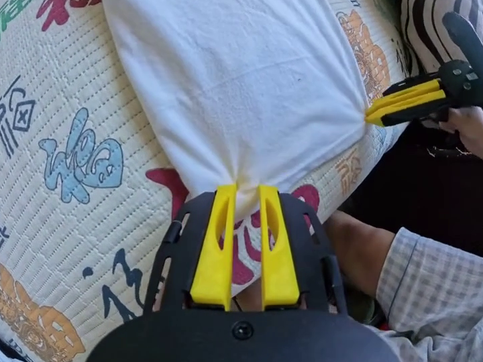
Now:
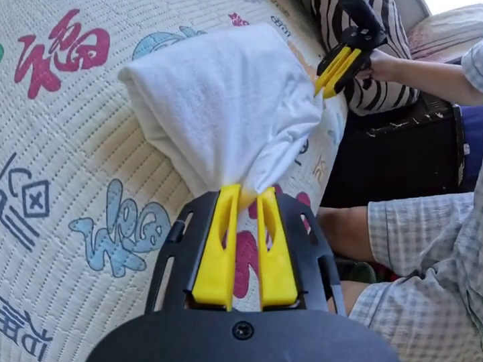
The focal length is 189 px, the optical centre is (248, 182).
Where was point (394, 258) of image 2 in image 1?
[397, 306]
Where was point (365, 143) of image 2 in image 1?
[422, 161]
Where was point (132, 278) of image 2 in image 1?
[75, 208]
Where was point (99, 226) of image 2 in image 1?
[60, 149]
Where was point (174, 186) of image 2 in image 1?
[139, 127]
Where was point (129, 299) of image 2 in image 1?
[68, 226]
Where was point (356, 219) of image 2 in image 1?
[377, 244]
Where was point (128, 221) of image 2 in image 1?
[84, 151]
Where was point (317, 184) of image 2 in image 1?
[339, 182]
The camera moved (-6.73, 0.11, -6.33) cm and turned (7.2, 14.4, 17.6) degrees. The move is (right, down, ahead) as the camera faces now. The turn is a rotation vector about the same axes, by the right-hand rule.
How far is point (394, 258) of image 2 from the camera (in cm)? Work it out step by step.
Match in image 1: (397, 306)
Lens distortion: too large to triangulate
Estimated depth ~ 34.3 cm
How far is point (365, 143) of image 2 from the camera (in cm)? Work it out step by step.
Match in image 1: (422, 161)
Lens distortion: too large to triangulate
Estimated depth ~ 63.0 cm
